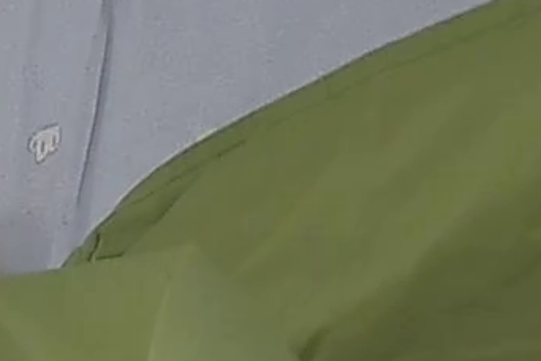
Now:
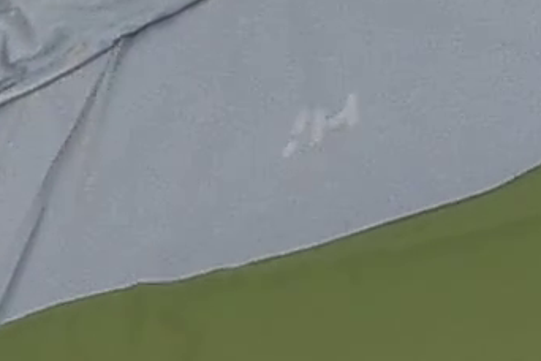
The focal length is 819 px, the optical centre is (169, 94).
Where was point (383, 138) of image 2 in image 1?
out of view
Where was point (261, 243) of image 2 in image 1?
[373, 27]
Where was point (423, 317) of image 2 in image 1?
out of view
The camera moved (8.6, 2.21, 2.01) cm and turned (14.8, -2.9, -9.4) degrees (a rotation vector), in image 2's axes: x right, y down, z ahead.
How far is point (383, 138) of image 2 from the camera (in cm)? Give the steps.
Match in image 1: out of view, so can't triangulate
Depth ≈ 39.9 cm
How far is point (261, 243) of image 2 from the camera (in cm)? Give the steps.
Match in image 1: (373, 27)
Lens distortion: small
Corrected for the turn = (373, 27) rotated by (-14.8, 2.9, 9.4) degrees = (413, 279)
Shift in x = 413 − 261 = 152 px
Pixels from centre = 413 − 169 = 244 px
Depth = (focal length × move right − pixels from centre × move ahead) ÷ shift = (819 × 8.6 − 244 × 2.01) ÷ 152 = (7043.4 − 490.44) ÷ 152 = 6552.96 ÷ 152 = 43.1 cm
